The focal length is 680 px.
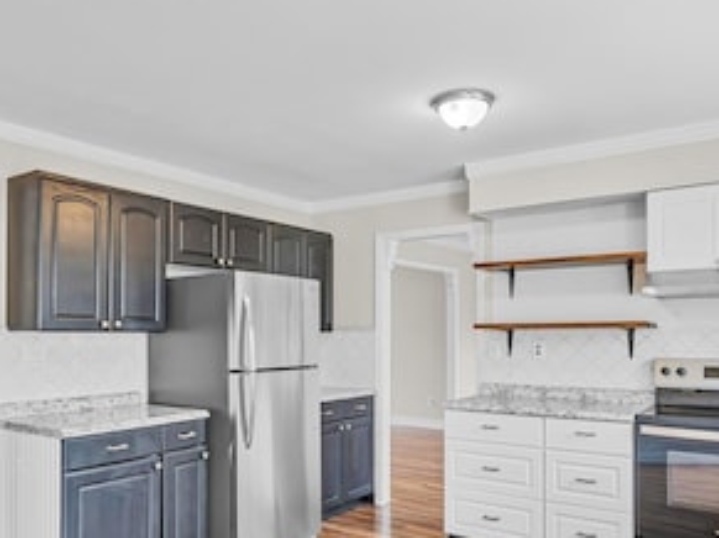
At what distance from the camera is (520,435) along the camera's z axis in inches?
152

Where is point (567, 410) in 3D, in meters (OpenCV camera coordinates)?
(1.18, 0.83, 3.87)

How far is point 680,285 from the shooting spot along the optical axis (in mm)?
3807

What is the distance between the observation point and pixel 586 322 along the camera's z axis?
4.25 meters

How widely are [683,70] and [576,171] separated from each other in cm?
115

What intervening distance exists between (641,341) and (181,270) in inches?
115

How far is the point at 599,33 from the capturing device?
269 centimetres

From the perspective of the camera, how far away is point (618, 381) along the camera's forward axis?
417 cm

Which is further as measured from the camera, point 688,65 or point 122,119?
point 122,119

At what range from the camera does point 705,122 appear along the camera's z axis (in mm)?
3700

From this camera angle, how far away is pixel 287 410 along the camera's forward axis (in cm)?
408

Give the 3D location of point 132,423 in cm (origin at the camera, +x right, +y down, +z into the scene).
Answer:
(-117, 80, 343)

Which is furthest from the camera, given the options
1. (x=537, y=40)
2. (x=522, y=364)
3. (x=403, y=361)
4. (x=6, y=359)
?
(x=403, y=361)

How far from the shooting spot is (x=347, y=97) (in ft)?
11.0

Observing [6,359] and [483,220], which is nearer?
[6,359]

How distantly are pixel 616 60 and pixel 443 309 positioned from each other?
6.64 m

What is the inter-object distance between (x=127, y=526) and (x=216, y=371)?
3.14ft

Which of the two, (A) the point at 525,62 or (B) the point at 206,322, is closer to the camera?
(A) the point at 525,62

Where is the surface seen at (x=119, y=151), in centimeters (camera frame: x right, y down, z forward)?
(-146, -69, 422)

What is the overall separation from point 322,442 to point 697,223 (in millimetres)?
2697

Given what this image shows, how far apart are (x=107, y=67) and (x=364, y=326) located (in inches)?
116

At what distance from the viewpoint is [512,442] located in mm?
3882

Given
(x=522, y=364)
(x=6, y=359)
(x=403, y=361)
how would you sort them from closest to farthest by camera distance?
1. (x=6, y=359)
2. (x=522, y=364)
3. (x=403, y=361)
